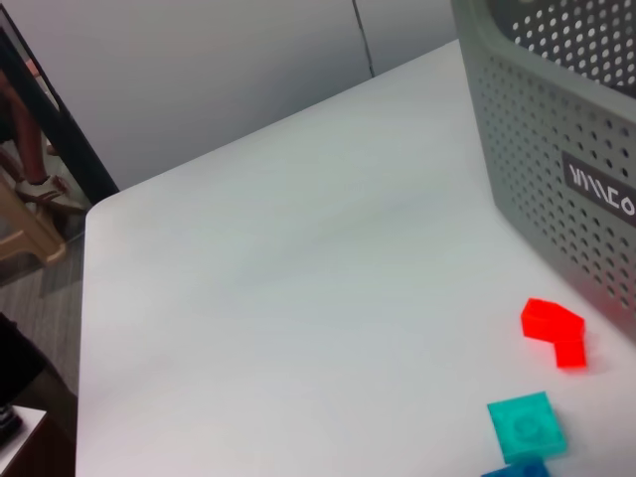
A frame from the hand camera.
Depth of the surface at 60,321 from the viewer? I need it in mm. I'd say 1932 mm.
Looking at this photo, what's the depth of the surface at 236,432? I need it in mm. The camera is 383 mm from the surface at 236,432.
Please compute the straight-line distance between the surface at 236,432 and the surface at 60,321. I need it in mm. I'd say 1742 mm.
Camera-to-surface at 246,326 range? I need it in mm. Roughly 455 mm from the viewpoint.
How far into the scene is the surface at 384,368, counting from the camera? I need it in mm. That's 383 mm.
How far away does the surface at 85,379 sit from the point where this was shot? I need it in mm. It's 468 mm away.
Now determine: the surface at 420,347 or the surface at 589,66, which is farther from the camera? The farther one is the surface at 589,66.
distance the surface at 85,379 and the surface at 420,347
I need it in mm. Just about 262 mm.
